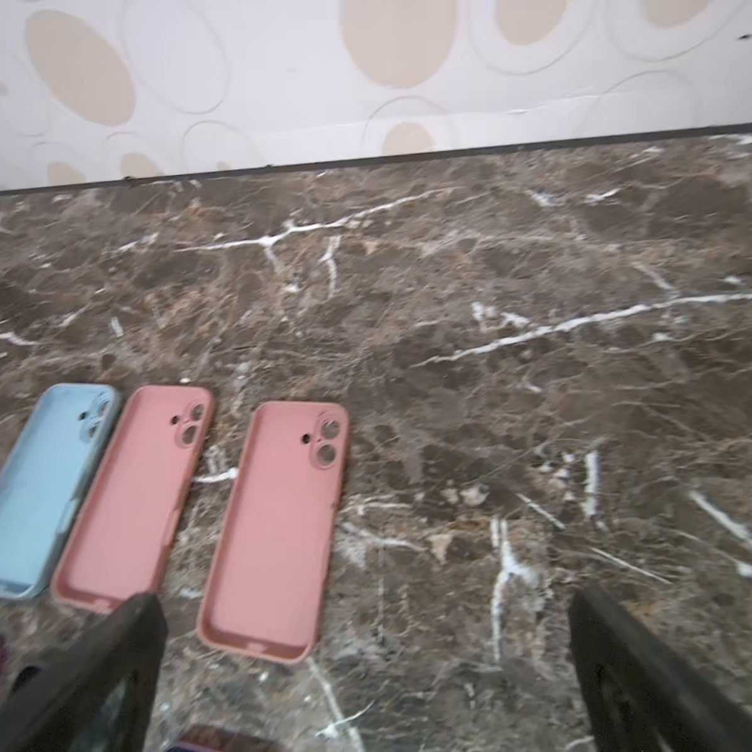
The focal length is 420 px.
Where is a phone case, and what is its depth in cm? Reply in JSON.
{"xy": [260, 609], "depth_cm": 25.9}
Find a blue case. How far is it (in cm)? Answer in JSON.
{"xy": [9, 554], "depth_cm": 30.4}
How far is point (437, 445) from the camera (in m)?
0.288
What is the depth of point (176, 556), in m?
0.285
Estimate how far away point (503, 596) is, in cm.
24.0
